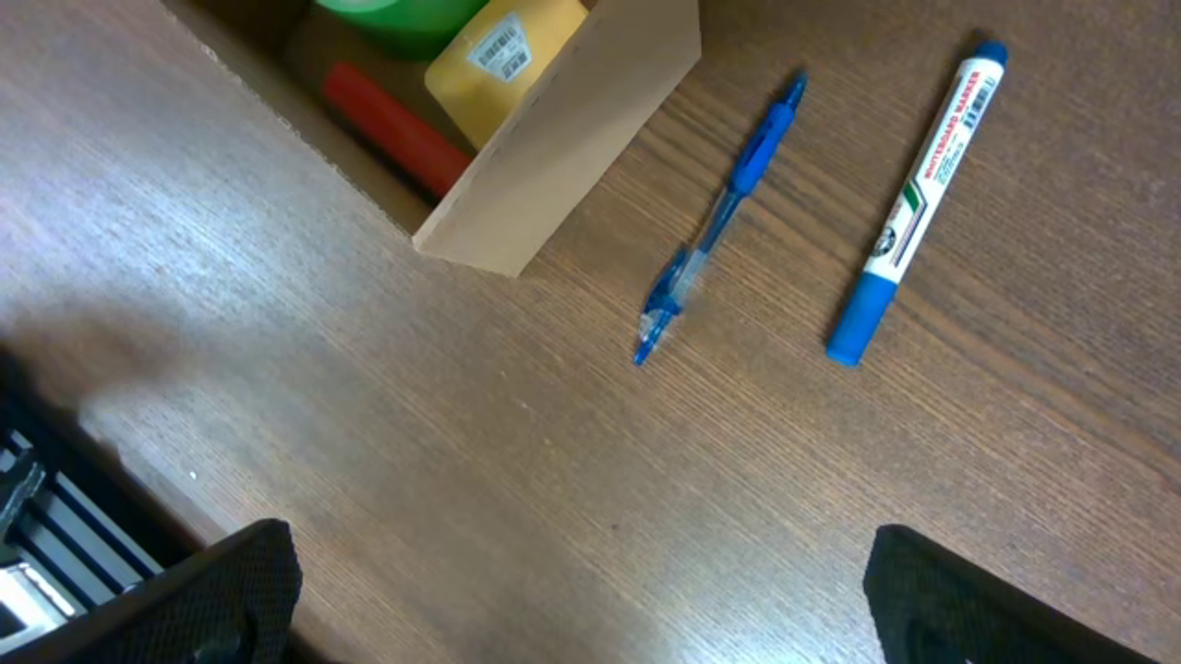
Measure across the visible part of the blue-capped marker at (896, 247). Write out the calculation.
True span ≈ 14.1 cm
Endpoints: (842, 362), (995, 40)
Span in pixels = √((995 − 842)² + (362 − 40)²) = 357 px
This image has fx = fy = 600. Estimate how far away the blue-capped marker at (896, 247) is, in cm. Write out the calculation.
Depth = focal length × true span / span in pixels = 600 × 14.1 / 357 = 23.7 cm
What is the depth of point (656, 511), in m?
0.28
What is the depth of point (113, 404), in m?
0.35
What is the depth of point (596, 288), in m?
0.28
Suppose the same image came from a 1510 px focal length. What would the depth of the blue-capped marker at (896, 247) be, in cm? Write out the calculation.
Depth = focal length × true span / span in pixels = 1510 × 14.1 / 357 = 59.6 cm
